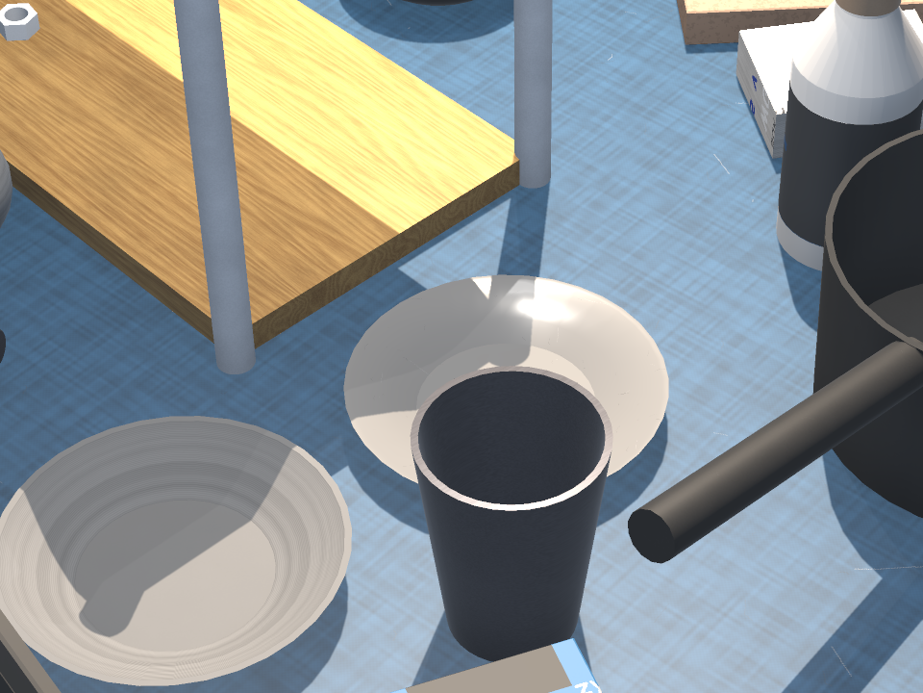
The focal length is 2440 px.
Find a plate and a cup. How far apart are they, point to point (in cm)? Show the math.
Plate: at (172, 551), depth ≈ 103.7 cm
Cup: at (511, 458), depth ≈ 99.6 cm
Offset across the image ≈ 14.9 cm
Depth offset = 103.7 − 99.6 = 4.1 cm
Straight-line distance = √(offset across the image² + depth offset²) = √(14.9² + 4.1²) = 15.5 cm
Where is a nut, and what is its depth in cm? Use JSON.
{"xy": [18, 21], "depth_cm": 128.0}
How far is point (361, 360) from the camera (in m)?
1.102
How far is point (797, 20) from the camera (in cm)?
129.1
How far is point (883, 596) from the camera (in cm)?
101.8
